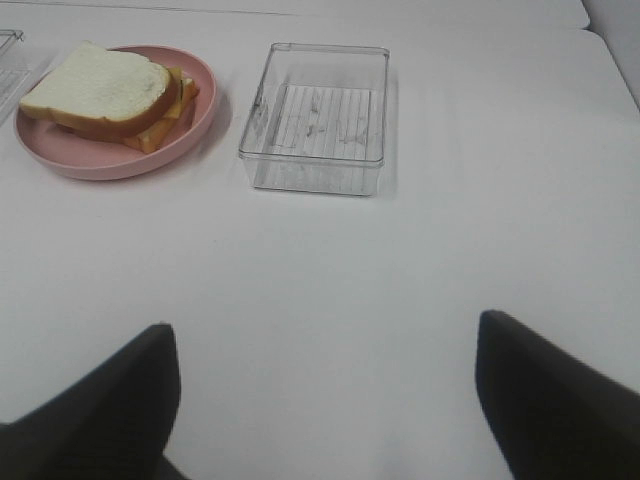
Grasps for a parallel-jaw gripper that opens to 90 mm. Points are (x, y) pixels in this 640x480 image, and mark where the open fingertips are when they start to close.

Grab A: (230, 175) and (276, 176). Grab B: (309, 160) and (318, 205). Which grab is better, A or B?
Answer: B

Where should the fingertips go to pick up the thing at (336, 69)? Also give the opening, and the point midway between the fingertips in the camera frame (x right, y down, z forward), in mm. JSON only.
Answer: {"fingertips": [[240, 103], [285, 115]], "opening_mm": 53, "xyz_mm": [-60, -118, 526]}

